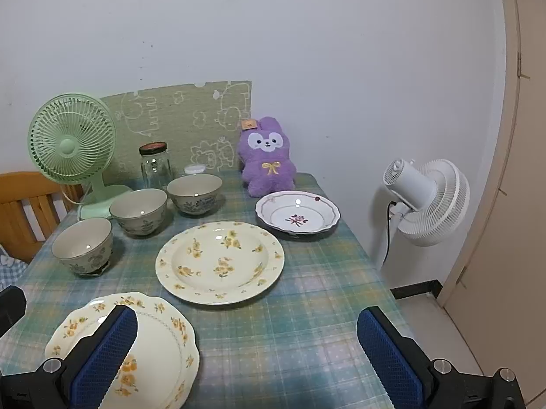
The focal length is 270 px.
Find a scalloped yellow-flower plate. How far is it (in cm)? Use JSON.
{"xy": [215, 262], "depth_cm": 46.0}
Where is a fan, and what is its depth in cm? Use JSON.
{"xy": [72, 130], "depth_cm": 44.5}
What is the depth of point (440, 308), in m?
1.16
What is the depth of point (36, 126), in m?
0.41
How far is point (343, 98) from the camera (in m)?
0.69
